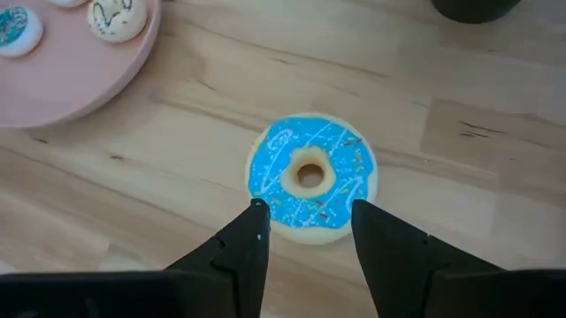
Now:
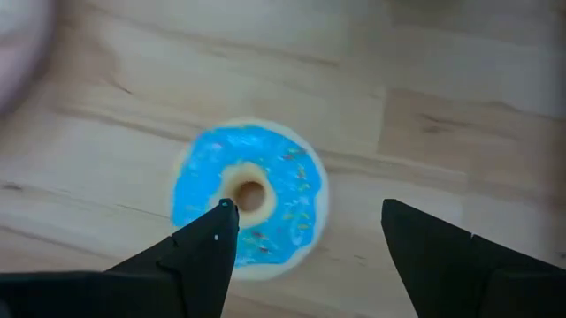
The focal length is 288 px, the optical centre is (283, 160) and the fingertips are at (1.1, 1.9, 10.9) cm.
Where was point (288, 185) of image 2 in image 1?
[346, 166]
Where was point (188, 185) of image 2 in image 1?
[264, 161]
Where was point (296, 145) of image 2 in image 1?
[354, 135]
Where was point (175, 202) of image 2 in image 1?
[250, 177]
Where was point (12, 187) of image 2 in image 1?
[117, 158]
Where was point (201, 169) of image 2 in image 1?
[276, 148]
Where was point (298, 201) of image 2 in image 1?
[353, 179]
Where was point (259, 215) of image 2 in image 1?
[319, 188]
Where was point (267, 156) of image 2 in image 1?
[330, 142]
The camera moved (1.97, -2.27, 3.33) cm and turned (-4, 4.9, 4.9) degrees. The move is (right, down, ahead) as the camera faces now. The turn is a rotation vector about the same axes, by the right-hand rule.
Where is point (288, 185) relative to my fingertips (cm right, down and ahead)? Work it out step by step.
Same point in image 1: (346, 166)
Lens distortion: small
With the camera's turn undone = (346, 166) rotated by (4, -4.9, -4.9) degrees = (320, 142)
Disparity in y = 142 - 185 = -43 px
Pixels from centre = 142 - 160 = -18 px
Depth = (focal length * move down - pixels from centre * move ahead) / disparity = (288 * (-2.27) - (-18) * 3.33) / (-43) = (-653.76 - (-59.94)) / (-43) = -593.82 / (-43) = 13.8 cm
Right of the camera = (x - centre x) * depth / focal length = (288 - 283) * 13.8 / 288 = 0.2 cm
Down from the camera = (y - centre y) * depth / focal length = (185 - 160) * 13.8 / 288 = 1.2 cm
Offset = (right, down, depth) - fingertips = (0.2, 1.2, 13.8) - (1.1, 1.9, 10.9) = (-0.9, -0.7, 2.9) cm
If I closed now, would that point be between the fingertips? no
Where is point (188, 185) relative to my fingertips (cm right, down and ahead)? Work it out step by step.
Same point in image 1: (264, 161)
Lens distortion: small
With the camera's turn undone = (264, 161) rotated by (4, -4.9, -4.9) degrees = (238, 143)
Disparity in x = 238 - 188 = 50 px
Pixels from centre = 238 - 283 = -45 px
Depth = (focal length * move right - pixels from centre * move ahead) / disparity = (288 * 1.97 - (-45) * 3.33) / 50 = (567.36 - (-149.85)) / 50 = 717.21 / 50 = 14.3 cm
Right of the camera = (x - centre x) * depth / focal length = (188 - 283) * 14.3 / 288 = -4.7 cm
Down from the camera = (y - centre y) * depth / focal length = (185 - 160) * 14.3 / 288 = 1.2 cm
Offset = (right, down, depth) - fingertips = (-4.7, 1.2, 14.3) - (1.1, 1.9, 10.9) = (-5.8, -0.7, 3.4) cm
If I closed now, would that point be between the fingertips? no
